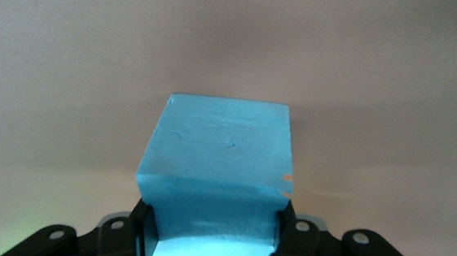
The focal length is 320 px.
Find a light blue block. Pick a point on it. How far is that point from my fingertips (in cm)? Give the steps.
Where the fingertips would meet: at (218, 207), depth ≈ 16.4 cm
Light blue block: at (214, 173), depth ≈ 12.4 cm
Ahead = object depth - fingertip depth = 12.4 - 16.4 = -4.0 cm
Right of the fingertips ≈ 0.1 cm
Down from the fingertips ≈ -2.9 cm
Distance = √(ahead² + right² + down²) = √((-4.0)² + 0.1² + (-2.9)²) = 4.9 cm
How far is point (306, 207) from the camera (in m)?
0.206
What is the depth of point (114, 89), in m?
0.168
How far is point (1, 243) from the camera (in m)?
0.265
